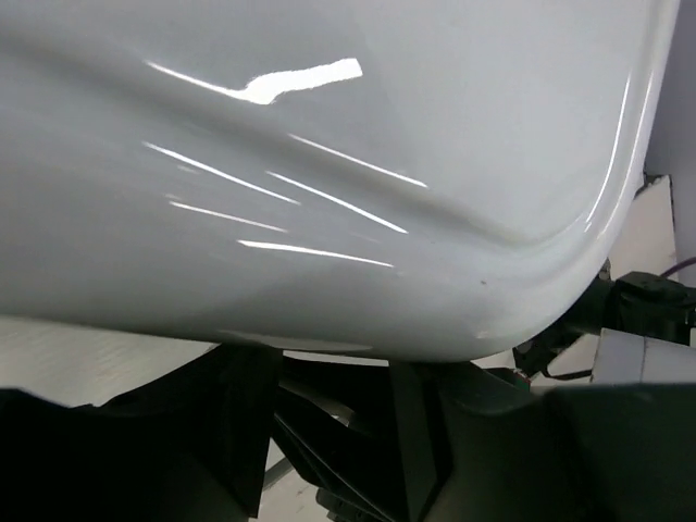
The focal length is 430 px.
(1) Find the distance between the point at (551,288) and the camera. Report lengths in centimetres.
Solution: 10.0 centimetres
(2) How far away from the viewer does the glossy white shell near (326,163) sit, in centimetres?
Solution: 7.6 centimetres
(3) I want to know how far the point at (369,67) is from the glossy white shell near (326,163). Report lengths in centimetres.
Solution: 1.9 centimetres
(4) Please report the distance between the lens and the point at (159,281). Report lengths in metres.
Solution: 0.071 metres
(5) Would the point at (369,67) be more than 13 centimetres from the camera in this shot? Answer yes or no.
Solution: no
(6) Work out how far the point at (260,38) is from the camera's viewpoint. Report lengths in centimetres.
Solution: 6.9 centimetres
